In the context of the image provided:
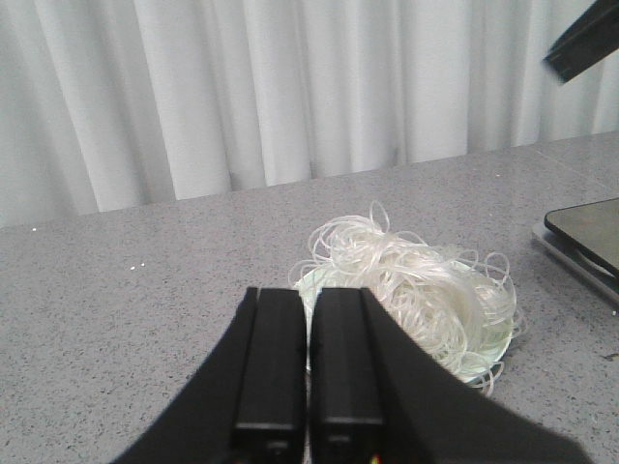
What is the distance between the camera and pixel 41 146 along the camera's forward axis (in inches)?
27.48

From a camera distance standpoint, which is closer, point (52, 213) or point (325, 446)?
point (325, 446)

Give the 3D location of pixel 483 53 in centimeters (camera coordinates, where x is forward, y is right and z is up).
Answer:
(72.1, 26.1, 23.7)

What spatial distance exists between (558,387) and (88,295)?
0.441 metres

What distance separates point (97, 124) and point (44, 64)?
103 mm

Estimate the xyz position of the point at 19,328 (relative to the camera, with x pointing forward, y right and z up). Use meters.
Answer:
(0.462, -0.281, -0.114)

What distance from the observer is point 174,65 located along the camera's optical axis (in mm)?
643

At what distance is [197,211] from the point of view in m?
0.671

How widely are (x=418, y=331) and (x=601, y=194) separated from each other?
396mm

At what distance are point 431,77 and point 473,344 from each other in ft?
1.589

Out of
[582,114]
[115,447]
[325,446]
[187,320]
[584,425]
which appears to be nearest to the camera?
[325,446]

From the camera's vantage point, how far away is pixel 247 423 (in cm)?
7.2

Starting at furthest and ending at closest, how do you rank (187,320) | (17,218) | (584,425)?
(17,218)
(187,320)
(584,425)

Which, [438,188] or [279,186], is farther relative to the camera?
[279,186]

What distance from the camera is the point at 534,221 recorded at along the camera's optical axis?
0.539 meters

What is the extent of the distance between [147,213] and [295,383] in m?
0.644

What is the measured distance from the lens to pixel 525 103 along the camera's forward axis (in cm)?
74.4

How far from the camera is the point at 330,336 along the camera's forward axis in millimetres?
96

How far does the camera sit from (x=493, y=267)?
466 millimetres

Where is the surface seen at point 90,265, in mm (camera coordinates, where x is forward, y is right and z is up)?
(562, -259, -65)

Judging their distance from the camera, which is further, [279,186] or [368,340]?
[279,186]

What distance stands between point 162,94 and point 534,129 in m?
0.575

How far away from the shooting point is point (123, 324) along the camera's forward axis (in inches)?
17.67
